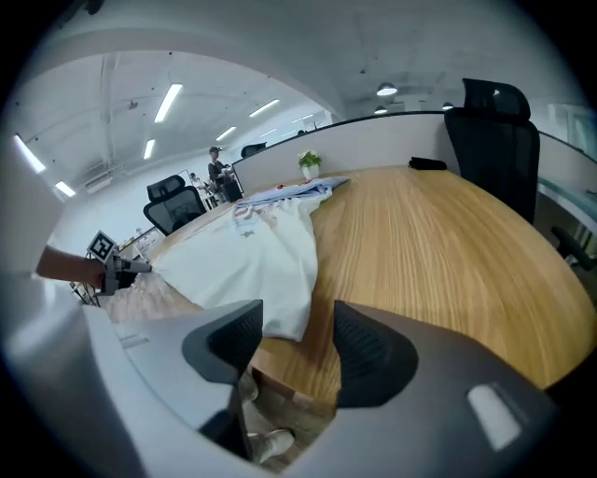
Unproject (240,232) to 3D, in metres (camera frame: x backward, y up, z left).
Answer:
(-0.294, 0.002, 0.129)

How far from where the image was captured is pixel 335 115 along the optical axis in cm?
404.0

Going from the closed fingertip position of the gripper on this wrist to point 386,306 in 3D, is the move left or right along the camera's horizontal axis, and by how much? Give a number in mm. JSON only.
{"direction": "right", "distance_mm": 76}

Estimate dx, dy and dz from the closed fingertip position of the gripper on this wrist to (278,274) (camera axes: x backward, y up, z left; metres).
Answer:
(-0.048, 0.008, 0.017)

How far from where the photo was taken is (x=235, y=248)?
0.235 meters

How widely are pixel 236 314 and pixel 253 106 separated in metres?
6.002

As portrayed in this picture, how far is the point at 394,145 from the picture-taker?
0.529 metres

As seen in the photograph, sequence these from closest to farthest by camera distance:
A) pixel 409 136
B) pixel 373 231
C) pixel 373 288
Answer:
pixel 373 288 → pixel 373 231 → pixel 409 136

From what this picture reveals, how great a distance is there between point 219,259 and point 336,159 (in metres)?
0.720

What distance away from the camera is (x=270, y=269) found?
16.3 centimetres

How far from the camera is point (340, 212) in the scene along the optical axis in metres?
0.273

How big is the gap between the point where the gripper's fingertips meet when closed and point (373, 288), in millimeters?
74

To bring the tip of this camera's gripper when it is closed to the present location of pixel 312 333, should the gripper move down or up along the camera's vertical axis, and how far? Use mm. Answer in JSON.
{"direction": "down", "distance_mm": 26}

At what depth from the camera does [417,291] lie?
0.094 metres

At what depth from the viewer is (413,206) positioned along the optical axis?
210 millimetres

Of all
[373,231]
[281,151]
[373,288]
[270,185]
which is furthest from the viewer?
[270,185]

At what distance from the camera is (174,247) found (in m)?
0.364

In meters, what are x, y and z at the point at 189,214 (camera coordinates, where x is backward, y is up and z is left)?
(-1.045, 0.169, 0.956)

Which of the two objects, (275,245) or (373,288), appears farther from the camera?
(275,245)

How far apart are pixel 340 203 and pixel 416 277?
0.766 ft

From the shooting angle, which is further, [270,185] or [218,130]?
[218,130]

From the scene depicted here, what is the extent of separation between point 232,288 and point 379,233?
0.656 ft

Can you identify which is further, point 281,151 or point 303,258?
point 281,151

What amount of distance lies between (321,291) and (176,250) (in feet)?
1.415

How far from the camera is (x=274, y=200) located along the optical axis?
0.469m

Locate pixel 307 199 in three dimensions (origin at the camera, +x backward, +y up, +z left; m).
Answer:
(-0.357, 0.089, -0.020)

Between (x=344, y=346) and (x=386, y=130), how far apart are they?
31.34 inches
